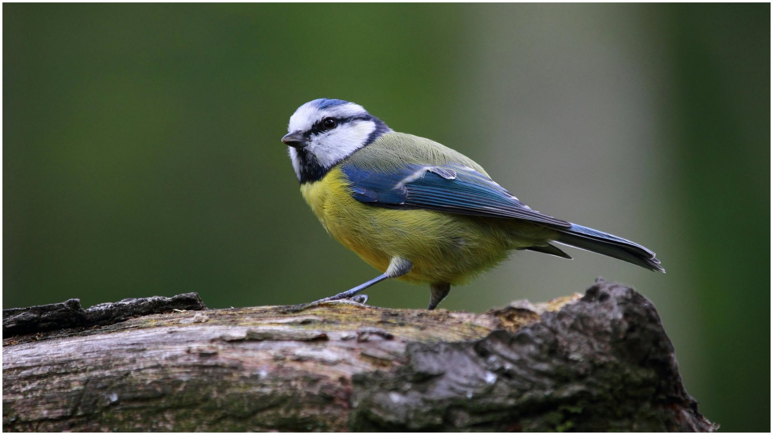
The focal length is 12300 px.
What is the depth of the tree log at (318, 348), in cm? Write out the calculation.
Opposite edges: (4, 353), (677, 357)
Physical size ≈ 17.6 cm
Apparent size = √((677 - 4)² + (357 - 353)²) = 673 px
Distance = focal length · physical size / apparent size = 12300 · 17.6 / 673 = 321.7 cm
